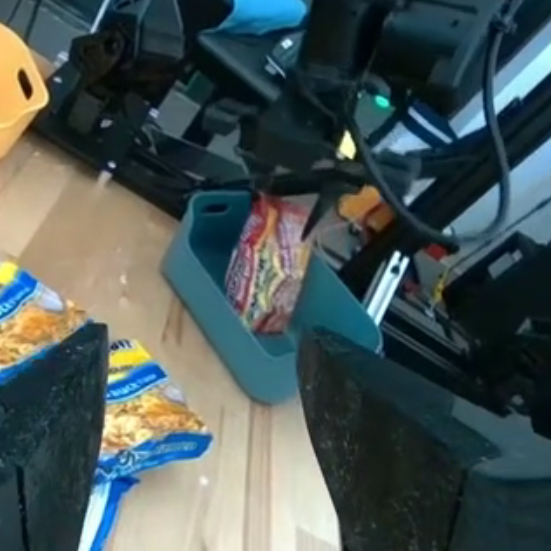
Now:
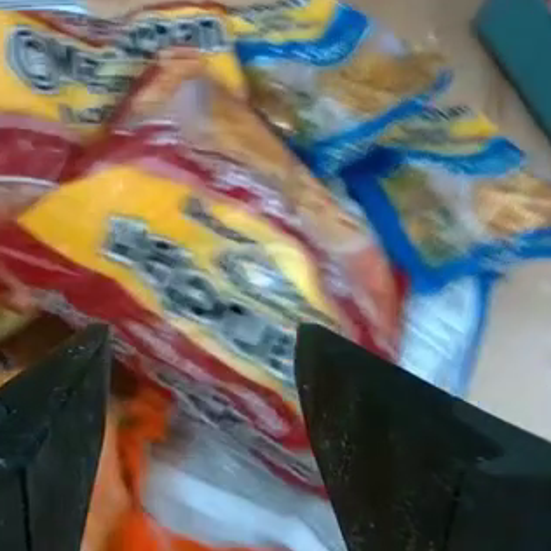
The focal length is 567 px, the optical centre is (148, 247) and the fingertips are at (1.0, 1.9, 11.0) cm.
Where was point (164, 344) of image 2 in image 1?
out of view
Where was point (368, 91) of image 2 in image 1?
[14, 344]
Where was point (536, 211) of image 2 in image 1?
[147, 427]
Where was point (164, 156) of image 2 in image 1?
out of view
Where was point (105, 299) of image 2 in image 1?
out of view
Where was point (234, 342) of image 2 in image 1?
out of view
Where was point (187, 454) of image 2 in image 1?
out of view
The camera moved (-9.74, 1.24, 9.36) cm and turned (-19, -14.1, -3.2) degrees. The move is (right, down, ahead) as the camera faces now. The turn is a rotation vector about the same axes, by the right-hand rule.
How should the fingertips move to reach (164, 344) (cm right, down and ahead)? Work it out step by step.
In image 1: out of view, so can't triangulate
Estimated depth ≈ 16.3 cm
Right of the camera = (x − centre x) × depth ÷ focal length = (164 − 148) × 16.3 ÷ 567 = 0.5 cm
Down from the camera = (y − centre y) × depth ÷ focal length = (344 − 247) × 16.3 ÷ 567 = 2.8 cm
From the fingertips = (right, down, depth) − fingertips = (0.5, 2.8, 16.3) − (1.0, 1.9, 11.0) = (-0.5, 0.9, 5.3) cm
Would closing now pinch that exact spot? no
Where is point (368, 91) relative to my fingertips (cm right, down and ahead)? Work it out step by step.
In image 1: (14, 344)
Lens distortion: small
Corrected for the turn = (14, 344) rotated by (19, 14.1, 3.2) degrees = (157, 150)
Disparity in x = 157 − 368 = -211 px
Pixels from centre = 157 − 148 = 9 px
Depth = (focal length × move right − pixels from centre × move ahead) ÷ disparity = (567 × (-9.74) − 9 × 9.36) ÷ (-211) = (-5522.58 − 84.24) ÷ (-211) = -5606.82 ÷ (-211) = 26.6 cm
Right of the camera = (x − centre x) × depth ÷ focal length = (368 − 148) × 26.6 ÷ 567 = 10.3 cm
Down from the camera = (y − centre y) × depth ÷ focal length = (91 − 247) × 26.6 ÷ 567 = -7.3 cm
From the fingertips = (right, down, depth) − fingertips = (10.3, -7.3, 26.6) − (1.0, 1.9, 11.0) = (9.3, -9.2, 15.6) cm
Would closing now pinch that exact spot? no
